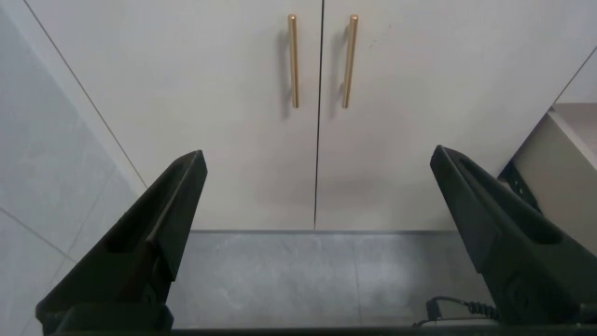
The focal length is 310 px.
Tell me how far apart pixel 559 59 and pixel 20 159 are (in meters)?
0.80

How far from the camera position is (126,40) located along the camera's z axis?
41.5 centimetres

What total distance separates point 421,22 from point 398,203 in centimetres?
44.5

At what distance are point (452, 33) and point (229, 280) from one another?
757mm

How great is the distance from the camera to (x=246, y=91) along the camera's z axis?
0.48m

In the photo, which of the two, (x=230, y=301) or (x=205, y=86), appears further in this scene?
(x=230, y=301)

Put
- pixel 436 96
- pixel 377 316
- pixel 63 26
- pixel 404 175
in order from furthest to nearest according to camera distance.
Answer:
1. pixel 377 316
2. pixel 404 175
3. pixel 436 96
4. pixel 63 26

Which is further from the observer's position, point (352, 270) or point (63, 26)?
point (352, 270)

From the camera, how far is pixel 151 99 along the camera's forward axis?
1.612 feet

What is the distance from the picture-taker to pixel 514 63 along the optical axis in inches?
18.04

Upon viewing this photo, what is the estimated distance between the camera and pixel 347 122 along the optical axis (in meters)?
0.54

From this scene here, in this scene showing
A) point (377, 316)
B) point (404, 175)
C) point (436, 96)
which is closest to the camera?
point (436, 96)

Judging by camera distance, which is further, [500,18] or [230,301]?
[230,301]

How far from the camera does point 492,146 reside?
23.44 inches

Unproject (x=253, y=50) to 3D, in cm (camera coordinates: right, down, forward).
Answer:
(-6.3, -17.3, 43.3)

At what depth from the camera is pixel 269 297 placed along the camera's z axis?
0.81 meters

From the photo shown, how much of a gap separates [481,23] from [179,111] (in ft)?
1.55

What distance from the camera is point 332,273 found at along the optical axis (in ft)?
2.81

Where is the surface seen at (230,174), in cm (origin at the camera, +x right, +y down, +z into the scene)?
(-13.9, 0.5, 64.2)

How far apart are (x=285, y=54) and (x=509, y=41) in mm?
322

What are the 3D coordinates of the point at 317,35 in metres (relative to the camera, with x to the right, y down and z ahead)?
(0.028, -0.188, 0.417)

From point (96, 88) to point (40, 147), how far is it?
4.76 inches

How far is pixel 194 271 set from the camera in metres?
0.84
